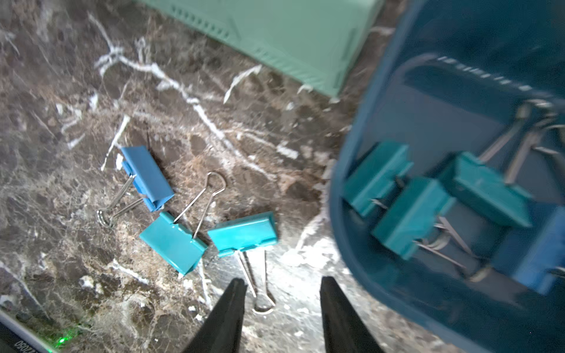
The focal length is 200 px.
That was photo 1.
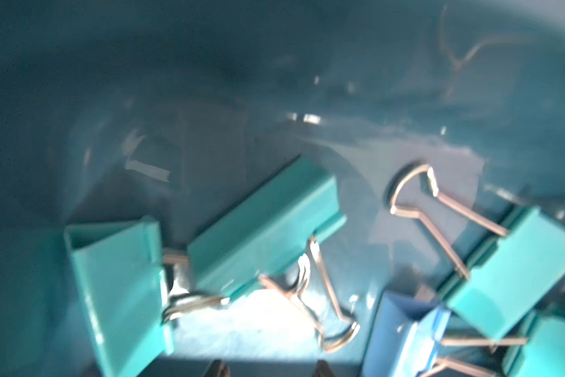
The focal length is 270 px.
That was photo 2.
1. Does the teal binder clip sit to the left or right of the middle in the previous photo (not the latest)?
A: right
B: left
A: right
